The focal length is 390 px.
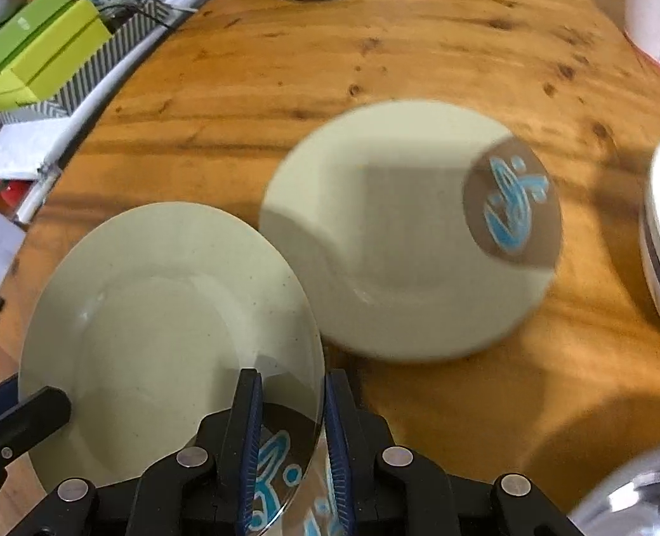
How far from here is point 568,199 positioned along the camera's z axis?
7.25 inches

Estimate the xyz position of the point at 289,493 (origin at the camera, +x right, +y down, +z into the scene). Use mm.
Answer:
(-11, 69, 105)

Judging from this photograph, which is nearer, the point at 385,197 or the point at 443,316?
the point at 443,316

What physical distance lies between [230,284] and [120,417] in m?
0.075

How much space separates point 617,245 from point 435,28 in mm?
227

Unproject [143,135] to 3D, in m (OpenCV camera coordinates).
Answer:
(-0.159, -0.117, 0.297)

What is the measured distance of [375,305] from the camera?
17.2 centimetres

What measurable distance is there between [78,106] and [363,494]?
507mm

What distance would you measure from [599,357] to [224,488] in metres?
0.166

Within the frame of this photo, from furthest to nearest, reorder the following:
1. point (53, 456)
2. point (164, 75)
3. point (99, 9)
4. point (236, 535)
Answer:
1. point (99, 9)
2. point (164, 75)
3. point (53, 456)
4. point (236, 535)

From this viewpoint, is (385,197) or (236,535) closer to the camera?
(236,535)

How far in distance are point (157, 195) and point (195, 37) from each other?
0.791ft

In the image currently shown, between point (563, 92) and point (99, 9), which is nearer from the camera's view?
point (563, 92)

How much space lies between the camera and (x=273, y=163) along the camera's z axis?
0.240 m

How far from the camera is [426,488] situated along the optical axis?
6.8cm

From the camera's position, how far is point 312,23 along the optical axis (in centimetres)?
31.9

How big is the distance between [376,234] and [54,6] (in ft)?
1.688

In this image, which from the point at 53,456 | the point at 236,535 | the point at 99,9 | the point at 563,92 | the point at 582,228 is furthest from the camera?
the point at 99,9

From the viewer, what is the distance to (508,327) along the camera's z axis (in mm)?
145

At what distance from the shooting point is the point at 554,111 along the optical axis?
8.38 inches

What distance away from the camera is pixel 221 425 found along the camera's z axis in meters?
0.091

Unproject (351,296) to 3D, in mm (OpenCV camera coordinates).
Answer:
(10, 13, 176)

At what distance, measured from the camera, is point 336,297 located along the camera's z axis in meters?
0.175
